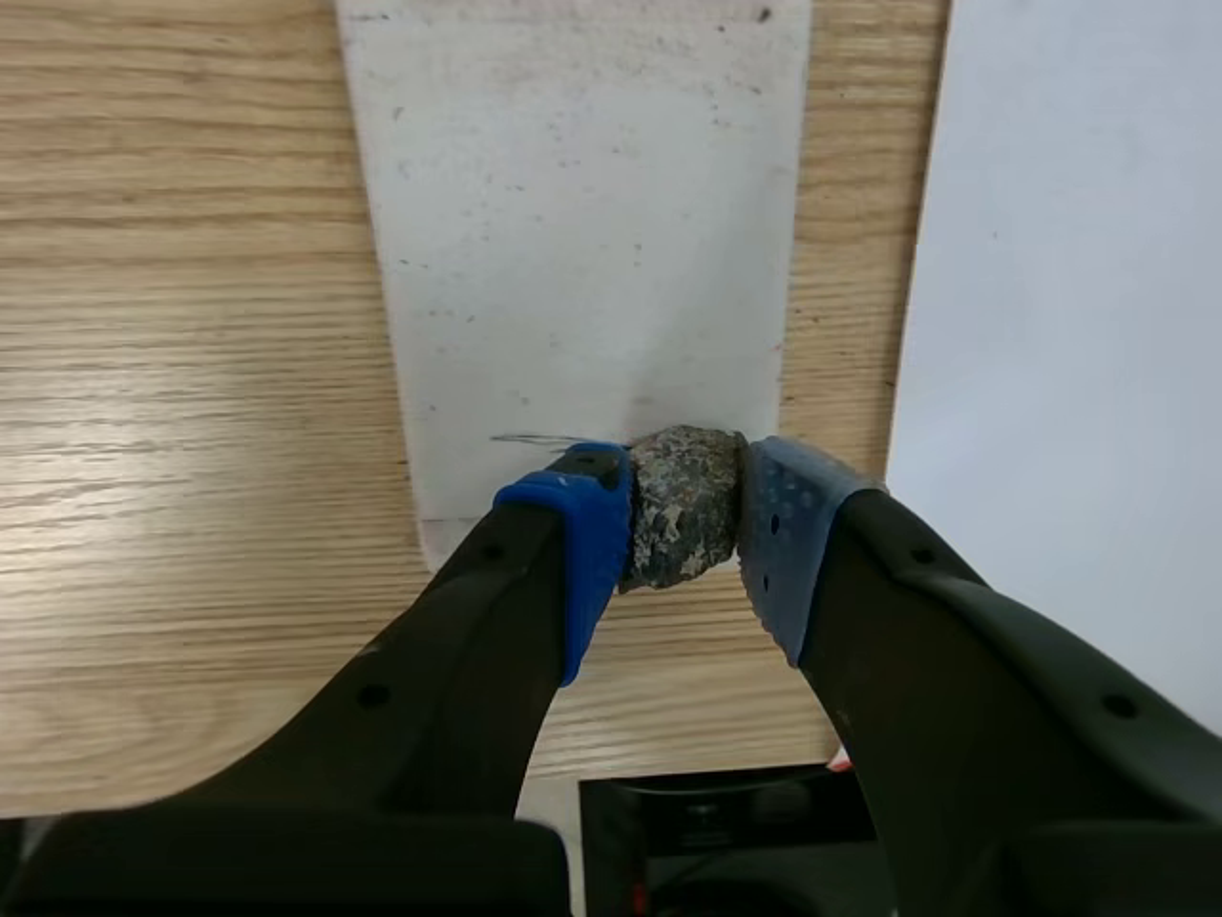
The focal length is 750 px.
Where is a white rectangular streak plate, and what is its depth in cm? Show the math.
Pixel: (579, 161)
Opposite edges: (384, 281), (785, 281)
Size in the image = 785 - 384 = 401 px
Actual size: about 5.8 cm
Distance from the camera = focal length * actual size / size in the image = 750 * 5.8 / 401 = 10.8 cm
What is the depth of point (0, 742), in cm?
15.5
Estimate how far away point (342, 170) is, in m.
0.110
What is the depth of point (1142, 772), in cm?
6.6
